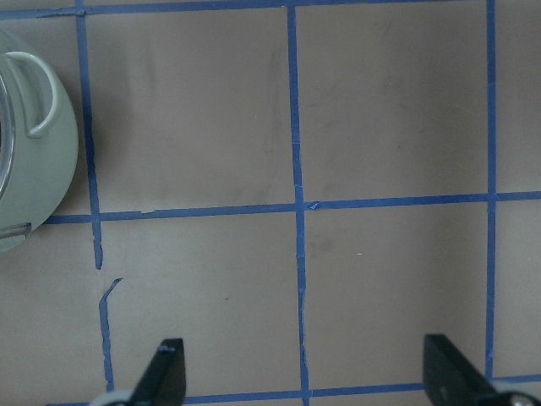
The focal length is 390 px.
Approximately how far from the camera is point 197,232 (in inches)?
18.80

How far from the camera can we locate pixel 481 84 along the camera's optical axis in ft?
1.53

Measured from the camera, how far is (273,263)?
1.589 ft

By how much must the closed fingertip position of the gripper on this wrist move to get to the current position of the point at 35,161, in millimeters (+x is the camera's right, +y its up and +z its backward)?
(-227, 97, -195)

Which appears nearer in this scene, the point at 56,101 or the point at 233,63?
the point at 56,101

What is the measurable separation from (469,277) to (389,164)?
17.7 centimetres

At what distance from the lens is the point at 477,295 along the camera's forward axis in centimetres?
49.6

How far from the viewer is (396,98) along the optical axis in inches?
18.35

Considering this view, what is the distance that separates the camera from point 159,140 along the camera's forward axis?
46.5cm

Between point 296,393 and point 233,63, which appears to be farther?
point 296,393

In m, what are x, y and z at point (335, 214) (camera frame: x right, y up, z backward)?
(0.078, -0.012, -0.480)

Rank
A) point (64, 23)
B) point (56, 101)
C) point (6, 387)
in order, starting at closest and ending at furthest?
point (56, 101) → point (64, 23) → point (6, 387)

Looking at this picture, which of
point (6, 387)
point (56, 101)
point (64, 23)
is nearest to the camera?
point (56, 101)

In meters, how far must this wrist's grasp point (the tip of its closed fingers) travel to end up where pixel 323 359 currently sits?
0.37

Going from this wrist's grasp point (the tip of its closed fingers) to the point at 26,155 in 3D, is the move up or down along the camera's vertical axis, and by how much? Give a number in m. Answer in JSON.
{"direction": "up", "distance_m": 0.101}

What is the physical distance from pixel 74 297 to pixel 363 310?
359 mm

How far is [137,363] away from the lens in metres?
0.49

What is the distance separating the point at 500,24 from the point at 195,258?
45.7cm

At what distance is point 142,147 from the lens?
18.30 inches

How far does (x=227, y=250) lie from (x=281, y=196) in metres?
0.09

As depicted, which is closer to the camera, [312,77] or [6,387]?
[312,77]

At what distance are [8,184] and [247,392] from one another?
0.36 metres

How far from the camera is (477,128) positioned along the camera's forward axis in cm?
47.3

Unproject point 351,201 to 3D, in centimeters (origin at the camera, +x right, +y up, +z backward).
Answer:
(9.7, 0.3, -47.9)

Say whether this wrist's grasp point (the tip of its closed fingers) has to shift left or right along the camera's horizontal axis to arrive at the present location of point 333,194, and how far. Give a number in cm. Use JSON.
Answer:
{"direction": "right", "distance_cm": 6.3}

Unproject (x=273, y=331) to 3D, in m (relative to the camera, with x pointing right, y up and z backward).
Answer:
(0.002, -0.159, -0.494)
